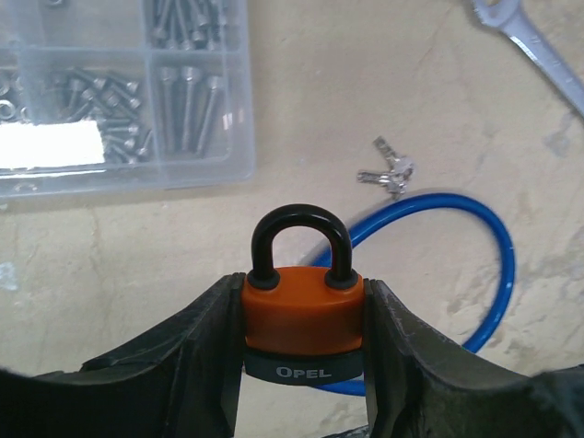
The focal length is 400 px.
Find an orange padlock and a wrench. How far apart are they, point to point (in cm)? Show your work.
Orange padlock: at (303, 300), depth ≈ 12.3 cm
Wrench: at (501, 17), depth ≈ 28.3 cm
Difference across the image ≈ 21.8 cm
Depth difference = 28.3 - 12.3 = 16.0 cm
Distance = √(difference across the image² + depth difference²) = √(21.8² + 16.0²) = 27.0 cm
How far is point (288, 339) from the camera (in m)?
0.124
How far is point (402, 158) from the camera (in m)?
0.293
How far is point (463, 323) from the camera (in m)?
0.361
